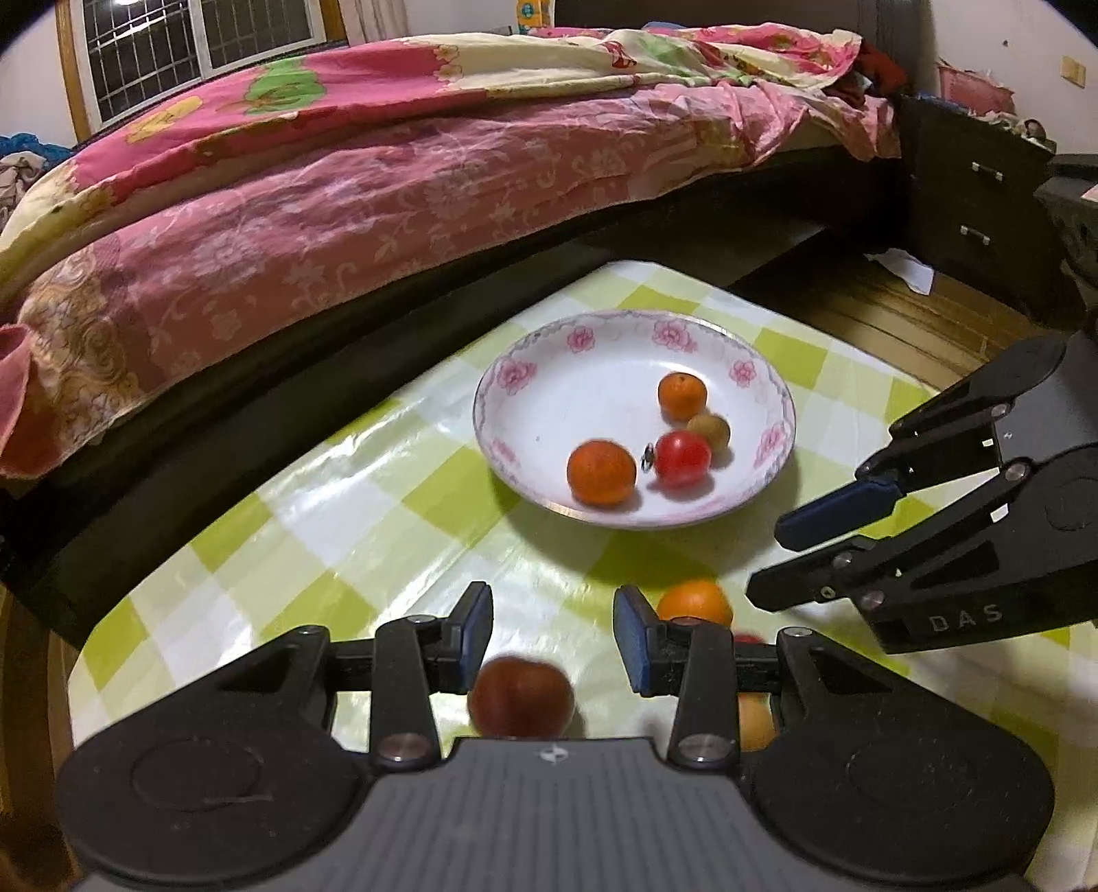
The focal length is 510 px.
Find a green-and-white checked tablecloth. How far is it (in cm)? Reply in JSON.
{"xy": [330, 522], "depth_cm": 27.0}
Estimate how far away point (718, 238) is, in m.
0.549
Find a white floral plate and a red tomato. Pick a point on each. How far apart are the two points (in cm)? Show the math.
White floral plate: at (550, 357), depth ≈ 32.9 cm
Red tomato: at (681, 457), depth ≈ 24.9 cm
Gap in the image plane ≈ 9.5 cm
Depth gap = 32.9 − 24.9 = 8.0 cm
Straight-line distance = √(gap in the image plane² + depth gap²) = √(9.5² + 8.0²) = 12.4 cm
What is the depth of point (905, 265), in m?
1.044
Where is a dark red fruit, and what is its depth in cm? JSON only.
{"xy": [522, 697], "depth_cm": 16.9}
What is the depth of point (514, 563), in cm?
25.0
